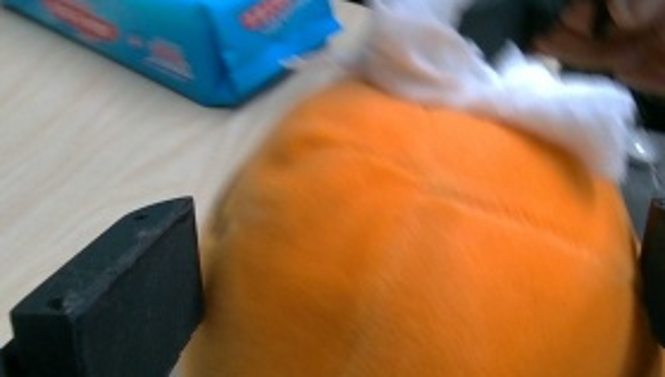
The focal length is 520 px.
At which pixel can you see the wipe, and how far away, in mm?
(487, 82), 97 mm

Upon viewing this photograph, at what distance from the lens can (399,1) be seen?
0.312 feet

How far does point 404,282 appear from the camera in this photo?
84mm

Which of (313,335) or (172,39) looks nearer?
(313,335)

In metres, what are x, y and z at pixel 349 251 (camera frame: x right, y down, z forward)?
(0.003, 0.011, 0.088)

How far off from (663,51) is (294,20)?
209mm

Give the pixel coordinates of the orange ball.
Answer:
(415, 297)

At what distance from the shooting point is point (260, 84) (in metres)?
0.312

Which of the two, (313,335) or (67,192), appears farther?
(67,192)

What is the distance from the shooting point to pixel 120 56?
12.56 inches

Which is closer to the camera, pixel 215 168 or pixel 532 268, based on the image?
pixel 532 268

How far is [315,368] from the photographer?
0.086 metres

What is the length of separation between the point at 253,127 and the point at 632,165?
1480 millimetres

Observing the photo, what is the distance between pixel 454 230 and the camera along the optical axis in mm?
85

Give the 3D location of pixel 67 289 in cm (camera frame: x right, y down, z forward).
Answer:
(-3.2, 1.2, 6.5)

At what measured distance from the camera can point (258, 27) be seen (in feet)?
0.985

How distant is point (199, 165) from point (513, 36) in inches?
7.79

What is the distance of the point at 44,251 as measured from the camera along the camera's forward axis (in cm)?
22.0
